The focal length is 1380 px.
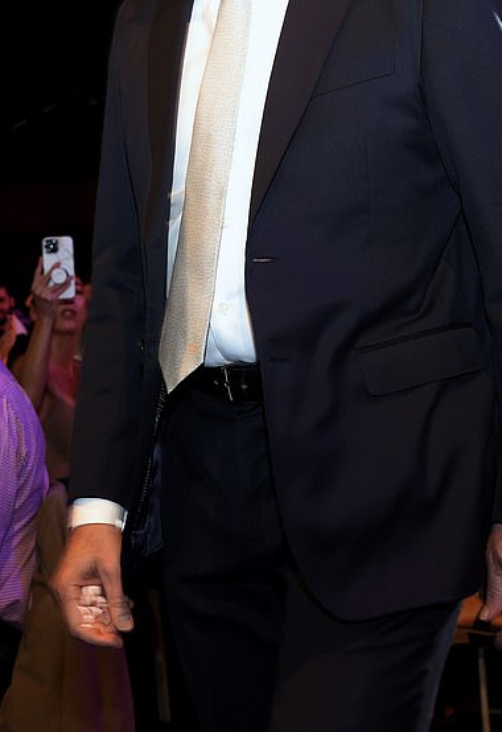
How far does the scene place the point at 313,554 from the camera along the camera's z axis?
140 cm

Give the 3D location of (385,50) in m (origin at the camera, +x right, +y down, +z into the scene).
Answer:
(0.14, -0.33, 1.45)

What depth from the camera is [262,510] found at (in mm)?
1466

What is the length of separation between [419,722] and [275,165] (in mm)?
587

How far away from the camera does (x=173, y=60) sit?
5.29ft

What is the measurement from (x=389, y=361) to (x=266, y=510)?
208mm

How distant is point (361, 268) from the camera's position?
1.42 m

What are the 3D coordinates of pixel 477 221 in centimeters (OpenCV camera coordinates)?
(23, -15, 143)

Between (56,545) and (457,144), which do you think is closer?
(457,144)

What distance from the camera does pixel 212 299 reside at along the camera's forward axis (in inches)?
58.7

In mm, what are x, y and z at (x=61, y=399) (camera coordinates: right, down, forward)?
(-682, 121, 4982)

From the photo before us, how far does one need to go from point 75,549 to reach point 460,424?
0.47 m

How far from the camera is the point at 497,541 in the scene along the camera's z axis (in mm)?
1413

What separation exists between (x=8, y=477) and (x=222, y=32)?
1.83 meters

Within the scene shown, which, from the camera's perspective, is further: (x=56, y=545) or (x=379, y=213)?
(x=56, y=545)

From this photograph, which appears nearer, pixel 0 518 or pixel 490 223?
pixel 490 223

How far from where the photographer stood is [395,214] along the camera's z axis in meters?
1.44

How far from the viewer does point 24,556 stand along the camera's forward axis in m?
3.30

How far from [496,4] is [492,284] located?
0.30 metres

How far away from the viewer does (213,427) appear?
151cm

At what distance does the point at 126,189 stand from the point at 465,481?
580 millimetres
